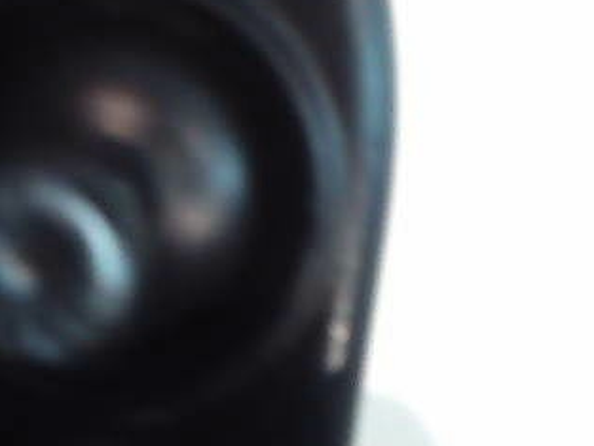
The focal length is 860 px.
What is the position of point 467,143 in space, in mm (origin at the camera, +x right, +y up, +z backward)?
(19, 9, -97)

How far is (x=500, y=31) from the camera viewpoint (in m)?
0.093

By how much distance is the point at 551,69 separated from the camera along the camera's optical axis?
0.311 ft

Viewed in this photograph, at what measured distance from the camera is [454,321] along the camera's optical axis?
0.344 feet

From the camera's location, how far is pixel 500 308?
10.4cm

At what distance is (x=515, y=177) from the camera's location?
99mm

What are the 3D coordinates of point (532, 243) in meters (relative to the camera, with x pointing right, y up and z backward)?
(0.027, -0.002, -0.102)

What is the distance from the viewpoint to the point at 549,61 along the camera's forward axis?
94 millimetres

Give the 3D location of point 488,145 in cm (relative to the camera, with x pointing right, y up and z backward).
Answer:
(2.1, 0.9, -9.7)

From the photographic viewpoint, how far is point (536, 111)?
96 mm

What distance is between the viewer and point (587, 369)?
10.8cm

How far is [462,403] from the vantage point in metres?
0.109
